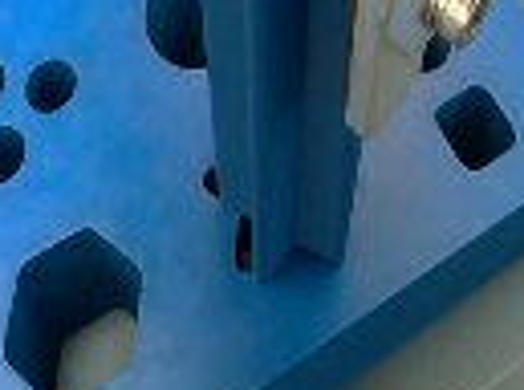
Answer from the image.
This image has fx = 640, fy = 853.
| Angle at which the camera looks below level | 61 deg |
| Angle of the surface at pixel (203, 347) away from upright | 89 deg |
